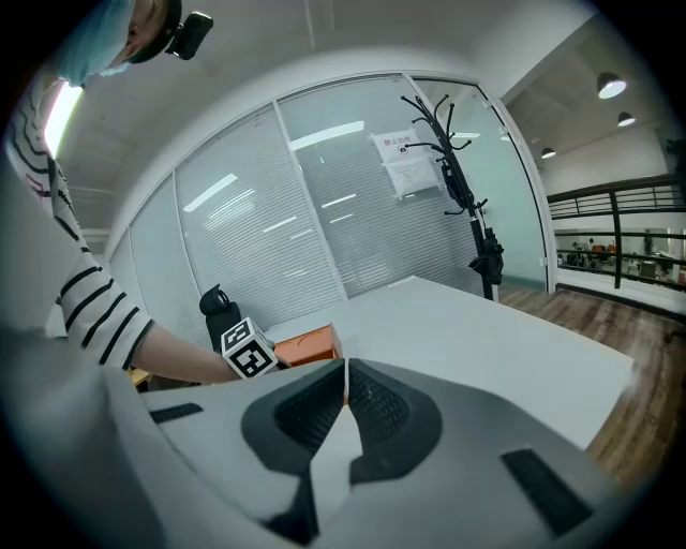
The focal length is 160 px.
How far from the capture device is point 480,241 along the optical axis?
689 millimetres

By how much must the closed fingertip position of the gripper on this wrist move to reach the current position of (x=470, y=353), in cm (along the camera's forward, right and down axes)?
(15.6, 25.9, 10.1)

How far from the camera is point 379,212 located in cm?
95.8

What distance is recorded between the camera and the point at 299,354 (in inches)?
15.40

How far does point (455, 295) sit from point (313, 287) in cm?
78.0

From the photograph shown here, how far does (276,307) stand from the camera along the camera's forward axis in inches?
40.94

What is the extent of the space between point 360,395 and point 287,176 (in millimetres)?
1185

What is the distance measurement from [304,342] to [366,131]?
1.294 metres

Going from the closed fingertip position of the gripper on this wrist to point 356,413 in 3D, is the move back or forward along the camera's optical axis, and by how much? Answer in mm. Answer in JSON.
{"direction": "back", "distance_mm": 19}

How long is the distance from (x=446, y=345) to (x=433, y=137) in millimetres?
1351

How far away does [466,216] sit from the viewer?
94.0 centimetres

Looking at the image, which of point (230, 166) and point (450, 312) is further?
point (230, 166)

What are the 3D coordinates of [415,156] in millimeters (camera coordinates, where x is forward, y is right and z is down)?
(887, 469, -815)

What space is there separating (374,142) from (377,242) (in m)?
0.695

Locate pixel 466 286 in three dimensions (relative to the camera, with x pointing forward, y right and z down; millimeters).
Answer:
(1002, 871, 69)

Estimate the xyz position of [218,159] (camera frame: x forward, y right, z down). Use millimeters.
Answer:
(909, -1005, -933)

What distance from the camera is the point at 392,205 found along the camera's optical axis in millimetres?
949

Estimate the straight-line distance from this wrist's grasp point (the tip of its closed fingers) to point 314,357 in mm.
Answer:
306

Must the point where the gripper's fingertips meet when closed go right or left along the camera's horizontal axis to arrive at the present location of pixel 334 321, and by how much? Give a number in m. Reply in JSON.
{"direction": "left", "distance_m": 0.042}

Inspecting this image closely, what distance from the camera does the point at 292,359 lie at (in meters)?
0.378

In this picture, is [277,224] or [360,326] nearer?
[360,326]

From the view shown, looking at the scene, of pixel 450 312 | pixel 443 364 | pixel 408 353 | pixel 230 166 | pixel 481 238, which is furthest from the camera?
pixel 230 166

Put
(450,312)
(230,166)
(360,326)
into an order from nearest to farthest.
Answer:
(450,312), (360,326), (230,166)

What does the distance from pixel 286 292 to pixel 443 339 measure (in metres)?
0.924

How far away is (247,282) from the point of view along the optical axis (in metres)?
1.023

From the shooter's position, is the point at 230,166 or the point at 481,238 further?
the point at 230,166

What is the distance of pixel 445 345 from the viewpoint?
0.320m
